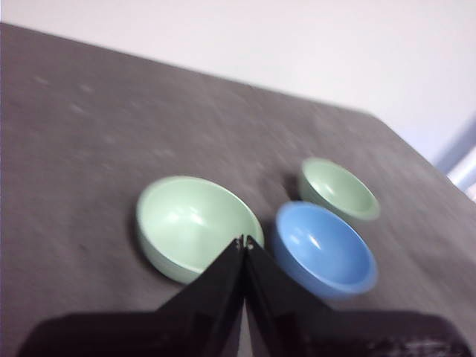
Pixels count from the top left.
From the hand's current position, the pale green bowl at <194, 224> is to the left.
Seen from the wrist camera, the blue bowl at <325, 249> sits off the gripper axis vertically, at 19.3 cm down.
Depth-wise, along the approach, the blue bowl at <325, 249> lies in front of the fingers by 30.4 cm.
To center on the blue bowl at <325, 249>, the arm must translate right.
